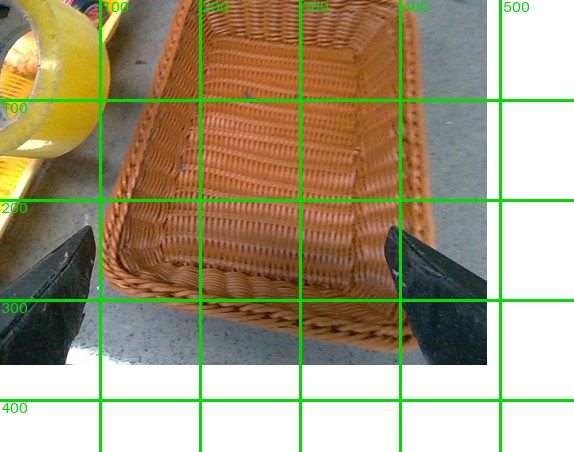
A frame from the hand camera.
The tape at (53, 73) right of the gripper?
no
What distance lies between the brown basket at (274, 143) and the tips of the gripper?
That's about 26.4 cm.
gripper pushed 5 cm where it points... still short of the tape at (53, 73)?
yes
